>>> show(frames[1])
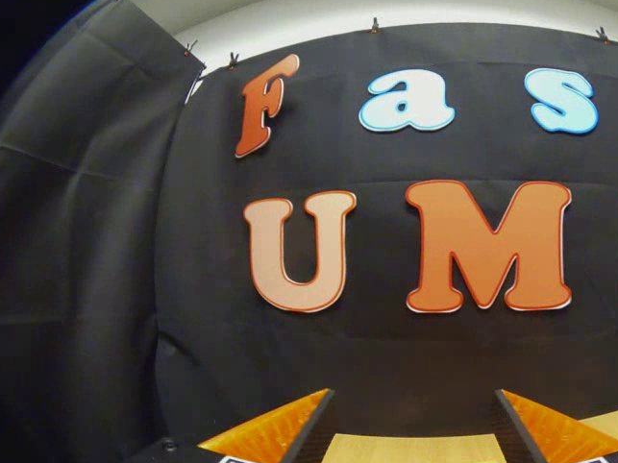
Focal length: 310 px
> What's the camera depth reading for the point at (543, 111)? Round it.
23 inches
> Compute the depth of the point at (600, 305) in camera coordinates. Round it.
18 inches
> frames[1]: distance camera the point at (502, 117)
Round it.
25 inches
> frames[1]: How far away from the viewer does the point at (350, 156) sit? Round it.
30 inches
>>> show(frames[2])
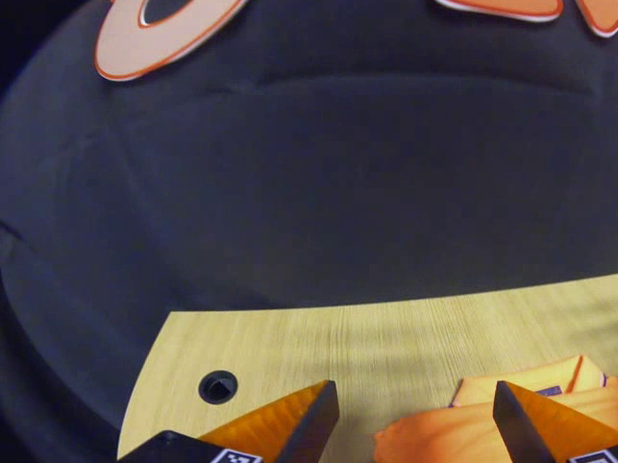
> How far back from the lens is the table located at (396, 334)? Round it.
14 inches
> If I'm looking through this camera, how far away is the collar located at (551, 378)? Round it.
8 inches
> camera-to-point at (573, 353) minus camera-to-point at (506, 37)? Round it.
2 inches
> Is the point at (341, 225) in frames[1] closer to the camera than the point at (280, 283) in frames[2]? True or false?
false
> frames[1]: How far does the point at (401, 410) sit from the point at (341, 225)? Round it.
22 inches
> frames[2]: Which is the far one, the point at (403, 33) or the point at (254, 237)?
the point at (254, 237)
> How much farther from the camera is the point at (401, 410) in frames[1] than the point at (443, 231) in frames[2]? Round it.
12 inches
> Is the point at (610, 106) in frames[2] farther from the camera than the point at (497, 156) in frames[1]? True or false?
false
